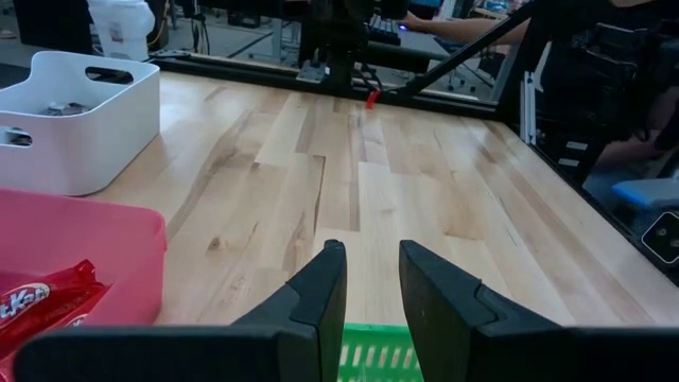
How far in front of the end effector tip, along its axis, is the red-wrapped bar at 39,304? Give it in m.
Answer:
0.074 m
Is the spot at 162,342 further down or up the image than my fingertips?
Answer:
down
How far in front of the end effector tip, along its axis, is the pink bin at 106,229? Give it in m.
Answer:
0.103 m
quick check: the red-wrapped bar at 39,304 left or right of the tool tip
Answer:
left
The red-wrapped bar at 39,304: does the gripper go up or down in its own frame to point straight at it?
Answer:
down
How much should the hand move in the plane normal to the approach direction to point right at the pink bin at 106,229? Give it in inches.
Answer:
left: 6.4 in / down: 1.6 in
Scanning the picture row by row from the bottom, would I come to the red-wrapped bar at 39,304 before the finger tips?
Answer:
yes
